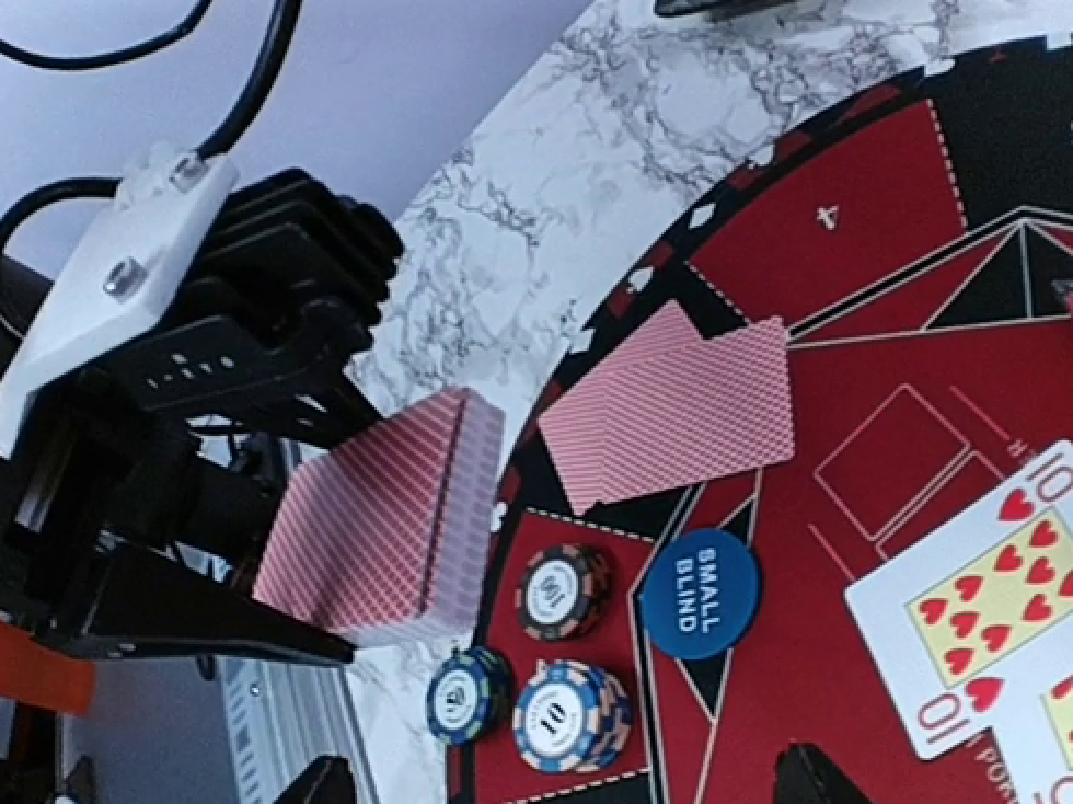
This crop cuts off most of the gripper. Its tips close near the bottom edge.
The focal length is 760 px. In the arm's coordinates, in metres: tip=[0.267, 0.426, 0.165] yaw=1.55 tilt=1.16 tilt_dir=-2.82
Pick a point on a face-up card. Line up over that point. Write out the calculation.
Face-up card: pixel (1039, 577)
Where the gripper would land: (881, 797)
Gap right in the image ≈ 0.061 m
Gap up in the image ≈ 0.053 m
Image right, in the arm's axes = (cos(yaw), sin(yaw)) = (cos(1.55), sin(1.55)) = (0.021, 1.000)
Image up, in the arm's axes = (-sin(yaw), cos(yaw)) = (-1.000, 0.021)
Move = gap right × image right + gap up × image up = 0.061 × (0.021, 1.000) + 0.053 × (-1.000, 0.021) = (-0.052, 0.062) m
New position = tip + move = (0.267, 0.426) + (-0.052, 0.062) = (0.215, 0.488) m
Length of the move = √((-0.052)² + 0.062²) = 0.081 m
Lined up to begin with (within 0.02 m)? 0.081 ≥ 0.02, so no
